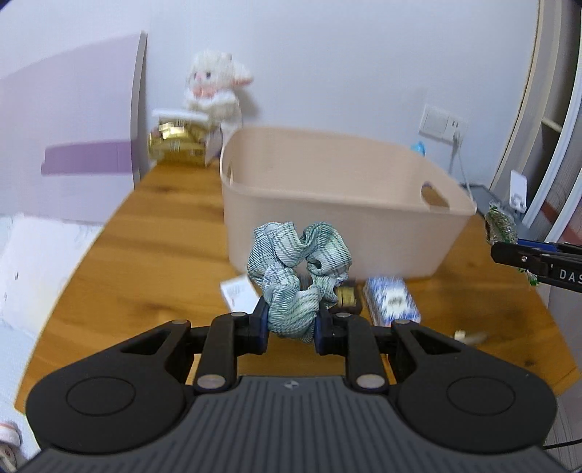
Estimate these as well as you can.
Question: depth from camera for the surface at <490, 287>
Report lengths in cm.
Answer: 34.0 cm

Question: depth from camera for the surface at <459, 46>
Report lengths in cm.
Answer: 52.3 cm

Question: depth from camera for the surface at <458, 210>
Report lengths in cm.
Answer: 30.5 cm

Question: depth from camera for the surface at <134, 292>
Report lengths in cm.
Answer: 25.5 cm

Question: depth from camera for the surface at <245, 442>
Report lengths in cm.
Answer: 4.1 cm

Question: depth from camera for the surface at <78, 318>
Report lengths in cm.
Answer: 21.1 cm

